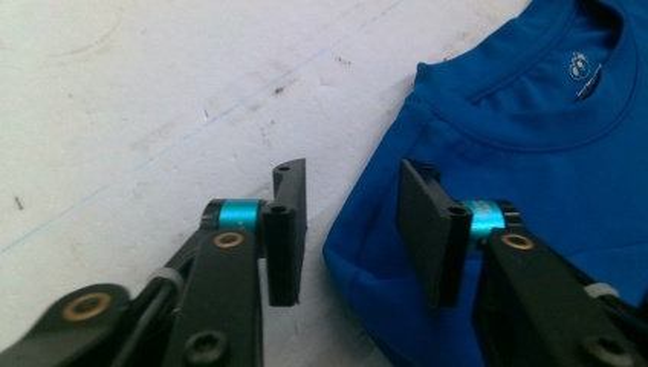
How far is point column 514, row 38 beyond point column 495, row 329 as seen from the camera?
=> about 0.088 m
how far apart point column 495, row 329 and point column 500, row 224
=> about 0.024 m
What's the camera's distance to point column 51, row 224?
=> about 0.104 m
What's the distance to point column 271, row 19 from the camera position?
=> about 0.153 m
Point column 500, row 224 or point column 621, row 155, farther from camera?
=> point column 621, row 155
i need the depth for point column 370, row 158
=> about 0.125 m
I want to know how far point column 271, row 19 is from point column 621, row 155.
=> about 0.160 m
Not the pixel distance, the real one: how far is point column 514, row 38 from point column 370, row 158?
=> about 0.098 m
